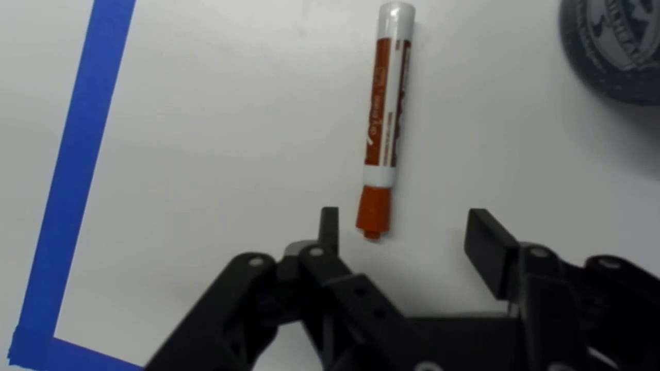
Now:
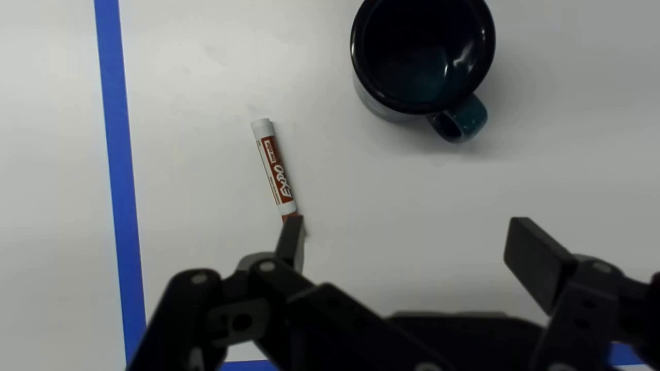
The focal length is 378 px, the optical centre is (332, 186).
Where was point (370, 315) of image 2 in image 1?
on the gripper
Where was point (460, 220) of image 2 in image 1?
hidden
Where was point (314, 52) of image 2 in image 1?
out of view
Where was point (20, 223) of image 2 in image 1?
out of view
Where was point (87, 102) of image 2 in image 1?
out of view
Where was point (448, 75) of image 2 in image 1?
out of view
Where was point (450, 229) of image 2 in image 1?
hidden
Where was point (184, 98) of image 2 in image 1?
out of view
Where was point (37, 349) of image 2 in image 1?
out of view
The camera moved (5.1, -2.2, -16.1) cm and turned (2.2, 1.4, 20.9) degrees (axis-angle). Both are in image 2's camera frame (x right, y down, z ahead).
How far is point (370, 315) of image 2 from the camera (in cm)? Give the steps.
Match in image 1: it moves with the camera, so can't triangulate
Depth ≈ 8.8 cm
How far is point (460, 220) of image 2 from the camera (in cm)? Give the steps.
Match in image 1: hidden, so can't triangulate
Depth ≈ 37.8 cm
